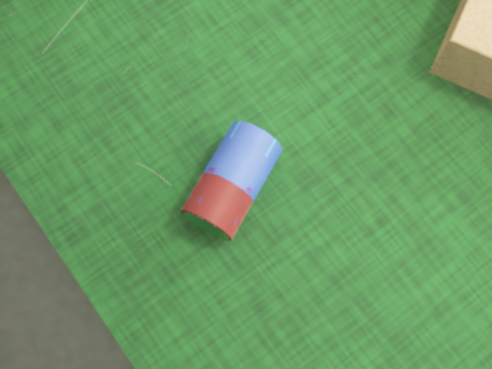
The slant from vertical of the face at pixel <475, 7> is 90 deg.
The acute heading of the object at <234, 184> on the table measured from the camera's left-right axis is 61 deg.
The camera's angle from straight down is 16 deg.
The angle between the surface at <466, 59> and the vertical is 0 deg.
